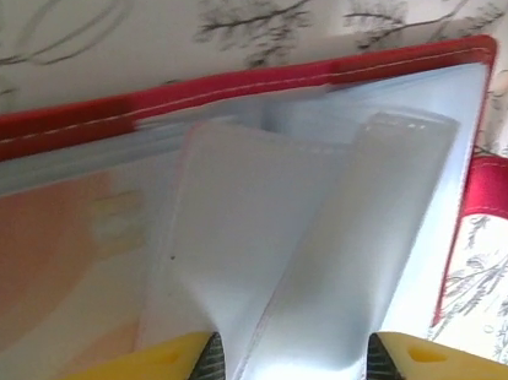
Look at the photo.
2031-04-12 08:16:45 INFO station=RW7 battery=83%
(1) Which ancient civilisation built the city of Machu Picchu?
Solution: The Inca
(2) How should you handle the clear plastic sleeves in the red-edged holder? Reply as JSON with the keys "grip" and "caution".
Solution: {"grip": "light pinch near an edge", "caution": "move slowly so the thin plastic doesn't crease or tear"}
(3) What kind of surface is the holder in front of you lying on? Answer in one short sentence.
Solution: It is lying on a whitish surface printed with dark, branch-like plant patterns.
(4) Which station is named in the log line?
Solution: Station RW7
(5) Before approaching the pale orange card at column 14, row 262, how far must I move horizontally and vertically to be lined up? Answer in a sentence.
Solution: It needs 4.7 cm left and 2.5 cm up.
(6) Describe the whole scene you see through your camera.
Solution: An open holder with a red stitched border and clear plastic sleeves lies on a pale surface with a dark plant print. An orange-toned card with a chip-like patch sits on the left, and whitish, translucent pieces are in the middle. Two yellow and black gripper fingertips reach in from the bottom edge.
